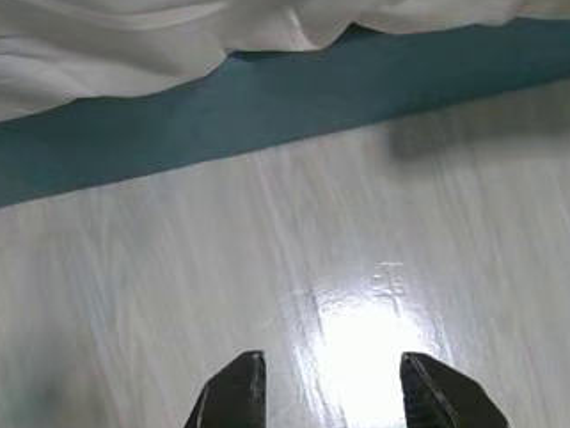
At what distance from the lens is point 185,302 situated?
0.650m

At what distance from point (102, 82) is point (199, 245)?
252 millimetres

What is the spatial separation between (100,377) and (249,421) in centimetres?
58.4

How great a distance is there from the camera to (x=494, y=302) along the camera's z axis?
0.658 m

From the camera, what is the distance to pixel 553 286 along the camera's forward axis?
66.4cm

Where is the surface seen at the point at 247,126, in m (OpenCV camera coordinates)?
(-0.033, -0.075, 0.625)

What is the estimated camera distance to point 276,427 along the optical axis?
2.061ft

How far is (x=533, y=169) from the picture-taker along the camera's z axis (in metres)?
0.691

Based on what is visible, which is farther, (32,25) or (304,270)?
(304,270)

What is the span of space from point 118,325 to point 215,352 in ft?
0.306

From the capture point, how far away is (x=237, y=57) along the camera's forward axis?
49.8cm

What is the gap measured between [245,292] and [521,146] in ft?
0.988

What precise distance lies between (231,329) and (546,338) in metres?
0.292

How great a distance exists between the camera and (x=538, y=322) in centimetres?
65.5

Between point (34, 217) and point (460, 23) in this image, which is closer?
point (460, 23)

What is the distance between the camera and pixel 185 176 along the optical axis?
0.677 metres

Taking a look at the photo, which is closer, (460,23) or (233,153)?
(460,23)

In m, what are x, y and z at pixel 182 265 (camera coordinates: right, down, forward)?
(-0.096, 0.049, 0.658)

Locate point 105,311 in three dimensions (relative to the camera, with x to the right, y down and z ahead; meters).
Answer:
(-0.166, 0.090, 0.646)

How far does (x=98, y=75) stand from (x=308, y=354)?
0.326 metres

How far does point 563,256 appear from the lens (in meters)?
0.671
